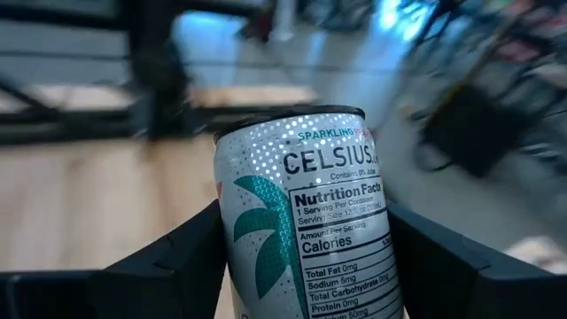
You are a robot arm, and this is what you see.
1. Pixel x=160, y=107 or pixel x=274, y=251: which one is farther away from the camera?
pixel x=160, y=107
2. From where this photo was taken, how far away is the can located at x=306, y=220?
roughly 3.0 inches
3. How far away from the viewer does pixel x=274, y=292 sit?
roughly 3.0 inches
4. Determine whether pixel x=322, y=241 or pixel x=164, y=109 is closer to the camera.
pixel x=322, y=241
